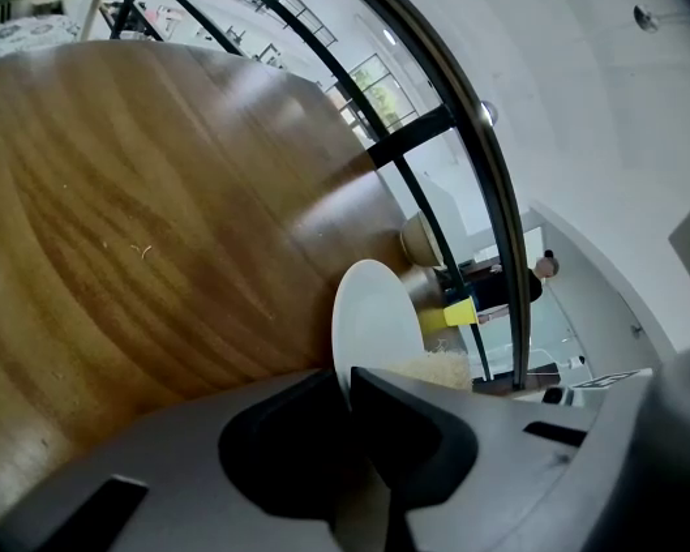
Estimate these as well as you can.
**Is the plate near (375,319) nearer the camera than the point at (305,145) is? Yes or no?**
yes

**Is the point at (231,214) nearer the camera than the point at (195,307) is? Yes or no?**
no

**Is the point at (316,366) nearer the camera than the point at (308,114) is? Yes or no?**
yes

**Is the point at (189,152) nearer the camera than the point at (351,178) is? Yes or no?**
yes

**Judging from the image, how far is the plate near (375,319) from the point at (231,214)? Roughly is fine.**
12 centimetres

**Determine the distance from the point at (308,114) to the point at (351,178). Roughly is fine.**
11 centimetres

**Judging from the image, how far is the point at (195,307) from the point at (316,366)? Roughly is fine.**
7 centimetres

